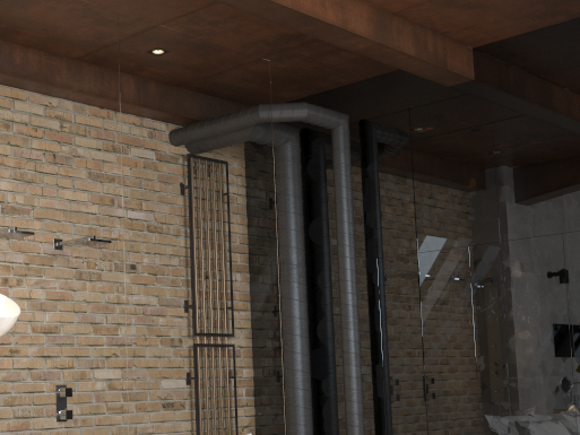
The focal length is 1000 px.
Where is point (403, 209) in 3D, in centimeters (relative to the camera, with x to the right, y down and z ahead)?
(81, -5, 738)

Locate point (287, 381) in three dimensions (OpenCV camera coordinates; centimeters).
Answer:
(-2, 124, 754)

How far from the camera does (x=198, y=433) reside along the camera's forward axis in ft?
19.9

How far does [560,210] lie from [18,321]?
352cm

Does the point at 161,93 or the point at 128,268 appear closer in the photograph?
the point at 128,268

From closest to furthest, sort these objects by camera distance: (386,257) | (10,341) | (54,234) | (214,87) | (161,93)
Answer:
(10,341), (54,234), (161,93), (214,87), (386,257)

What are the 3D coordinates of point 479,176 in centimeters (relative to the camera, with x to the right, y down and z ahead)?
(128, -27, 702)

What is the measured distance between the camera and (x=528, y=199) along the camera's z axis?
22.2ft

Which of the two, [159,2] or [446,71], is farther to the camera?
[446,71]

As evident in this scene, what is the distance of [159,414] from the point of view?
5.84 m

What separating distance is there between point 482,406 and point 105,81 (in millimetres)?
3279

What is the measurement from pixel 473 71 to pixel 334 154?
1134mm

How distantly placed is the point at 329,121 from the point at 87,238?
2430mm

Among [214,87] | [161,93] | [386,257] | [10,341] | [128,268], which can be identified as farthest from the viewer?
[386,257]

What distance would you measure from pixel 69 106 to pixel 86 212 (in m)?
0.61

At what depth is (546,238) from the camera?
667 centimetres

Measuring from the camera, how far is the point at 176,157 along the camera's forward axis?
20.6 ft

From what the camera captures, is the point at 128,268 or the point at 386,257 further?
the point at 386,257

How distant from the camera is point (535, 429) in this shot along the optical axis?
656cm

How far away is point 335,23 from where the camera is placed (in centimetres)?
591

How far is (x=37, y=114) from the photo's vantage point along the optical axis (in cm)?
546

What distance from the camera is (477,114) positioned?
708cm

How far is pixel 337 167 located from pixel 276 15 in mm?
1993
